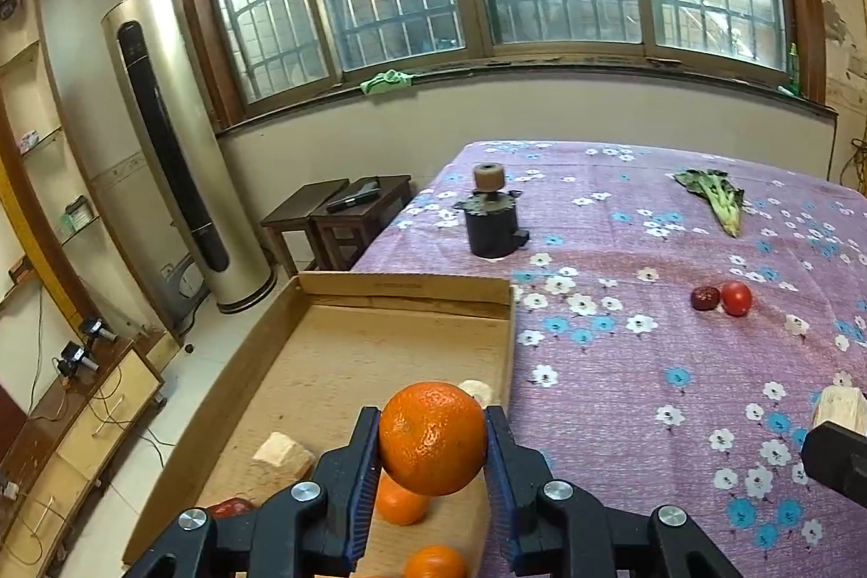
From the camera's view, the orange at <434, 440> is not on which side of the red tomato at <736, 296>: right or left?
=> Right.
A scanner reads this picture one horizontal line at a time, beginning with the top line. Which of the orange at <434, 440> or the red tomato at <736, 296> does it reach first?
=> The red tomato.
If the image is revealed gradually from the bottom up, which of the orange at <434, 440> or the red tomato at <736, 296> appears last?
=> The red tomato.
Of the statements the orange at <434, 440> is nearer or the red tomato at <736, 296> is nearer, regarding closeness to the lens, which one is an error?
=> The red tomato is nearer.
